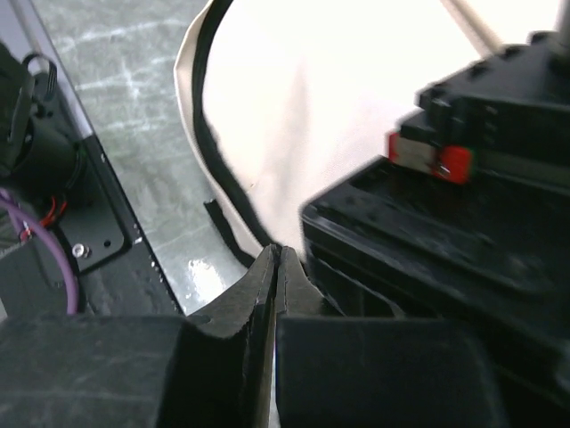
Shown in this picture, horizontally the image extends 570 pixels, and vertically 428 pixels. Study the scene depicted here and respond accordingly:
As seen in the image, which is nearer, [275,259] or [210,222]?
[275,259]

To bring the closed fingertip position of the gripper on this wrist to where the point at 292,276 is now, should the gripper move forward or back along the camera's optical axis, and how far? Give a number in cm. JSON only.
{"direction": "back", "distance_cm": 4.3}

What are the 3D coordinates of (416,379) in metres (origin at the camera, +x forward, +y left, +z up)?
(0.030, -0.011, -0.015)

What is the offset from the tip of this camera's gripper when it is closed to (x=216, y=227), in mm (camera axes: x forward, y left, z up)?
(155, 60, 5)

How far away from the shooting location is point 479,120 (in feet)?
0.223

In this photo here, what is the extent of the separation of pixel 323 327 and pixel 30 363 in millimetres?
27

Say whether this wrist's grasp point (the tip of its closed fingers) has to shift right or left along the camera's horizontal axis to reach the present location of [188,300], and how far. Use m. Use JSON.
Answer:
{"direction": "left", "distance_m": 0.081}

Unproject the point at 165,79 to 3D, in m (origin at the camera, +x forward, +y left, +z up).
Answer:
(0.341, 0.124, 0.130)

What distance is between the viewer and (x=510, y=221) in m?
0.062

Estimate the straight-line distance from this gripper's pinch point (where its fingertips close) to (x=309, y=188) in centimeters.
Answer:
7.9

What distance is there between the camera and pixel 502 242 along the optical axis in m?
0.058

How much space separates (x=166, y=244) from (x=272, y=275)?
219 mm

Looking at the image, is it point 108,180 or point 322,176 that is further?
point 108,180

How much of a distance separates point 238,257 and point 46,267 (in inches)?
6.40

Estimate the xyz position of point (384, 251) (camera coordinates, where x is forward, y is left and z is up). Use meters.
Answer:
(0.062, -0.016, -0.007)

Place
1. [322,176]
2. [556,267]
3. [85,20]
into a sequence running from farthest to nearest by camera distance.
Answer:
[85,20]
[322,176]
[556,267]

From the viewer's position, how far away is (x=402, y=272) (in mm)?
59

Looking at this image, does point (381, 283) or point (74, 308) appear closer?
point (381, 283)

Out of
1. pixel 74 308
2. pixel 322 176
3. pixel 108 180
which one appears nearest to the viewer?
pixel 322 176

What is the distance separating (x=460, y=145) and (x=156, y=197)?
287mm

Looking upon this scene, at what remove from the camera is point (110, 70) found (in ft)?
1.135

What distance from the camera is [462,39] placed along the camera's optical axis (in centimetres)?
20.3

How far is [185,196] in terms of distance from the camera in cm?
31.2

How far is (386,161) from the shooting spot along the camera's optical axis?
85mm

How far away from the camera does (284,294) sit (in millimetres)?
93
